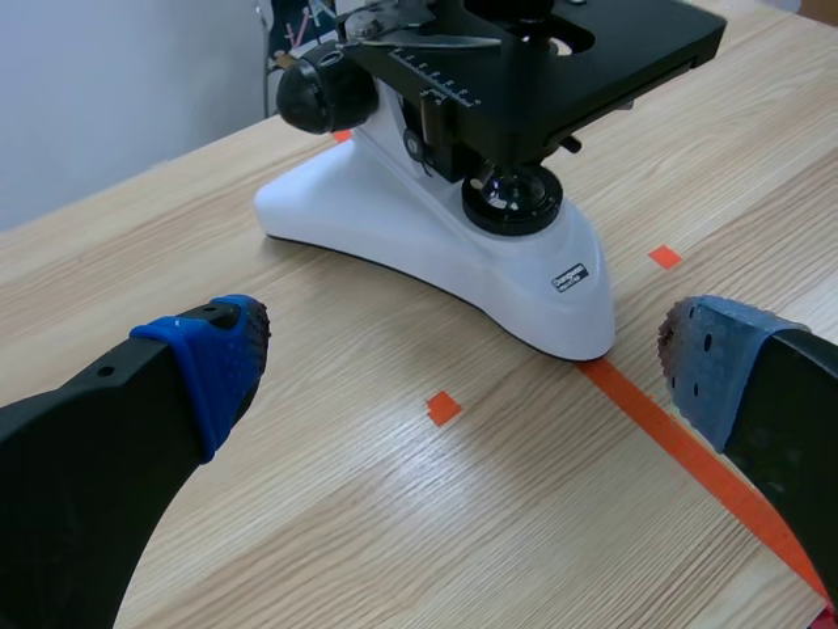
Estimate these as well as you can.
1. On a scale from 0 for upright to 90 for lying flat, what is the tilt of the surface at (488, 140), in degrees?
4
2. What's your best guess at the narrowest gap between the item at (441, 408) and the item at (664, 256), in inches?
7.7
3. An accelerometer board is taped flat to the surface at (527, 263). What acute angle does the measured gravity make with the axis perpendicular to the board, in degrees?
30
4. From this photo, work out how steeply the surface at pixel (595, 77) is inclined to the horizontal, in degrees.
4
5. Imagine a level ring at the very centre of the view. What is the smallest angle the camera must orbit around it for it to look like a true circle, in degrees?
37
